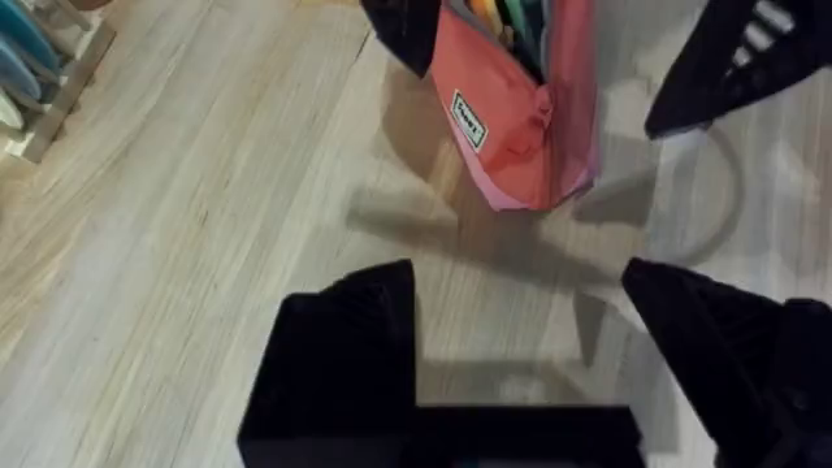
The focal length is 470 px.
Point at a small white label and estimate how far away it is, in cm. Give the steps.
Location: (469, 122)
Edge pixels: (453, 99), (483, 143)
Size in the image = sqrt((483 - 453)**2 + (143 - 99)**2) = 53 px
Actual size ~ 3.5 cm
Depth = focal length * actual size / size in the image = 470 * 3.5 / 53 = 31.0 cm
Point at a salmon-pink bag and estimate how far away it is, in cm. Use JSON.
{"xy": [521, 122], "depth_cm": 25.0}
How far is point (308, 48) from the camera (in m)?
0.367
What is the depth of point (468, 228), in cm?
30.9
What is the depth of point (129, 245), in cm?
32.5
